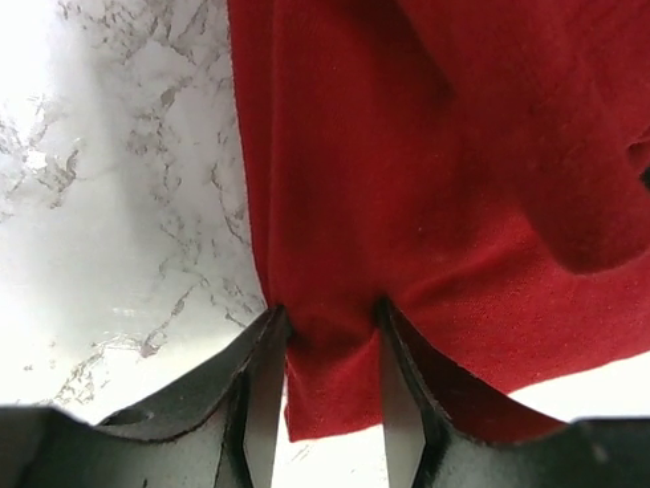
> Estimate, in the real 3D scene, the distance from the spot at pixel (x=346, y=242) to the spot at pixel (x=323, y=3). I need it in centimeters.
My estimate is 5.2 centimeters.
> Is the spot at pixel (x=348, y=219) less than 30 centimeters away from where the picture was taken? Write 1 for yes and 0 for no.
1
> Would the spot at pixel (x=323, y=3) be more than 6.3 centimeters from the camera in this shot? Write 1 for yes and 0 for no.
1
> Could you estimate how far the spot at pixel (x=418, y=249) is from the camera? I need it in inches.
5.1 inches or so.
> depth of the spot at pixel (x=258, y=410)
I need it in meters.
It's about 0.097 meters away.
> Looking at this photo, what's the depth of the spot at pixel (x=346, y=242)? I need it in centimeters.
Roughly 12.4 centimeters from the viewpoint.
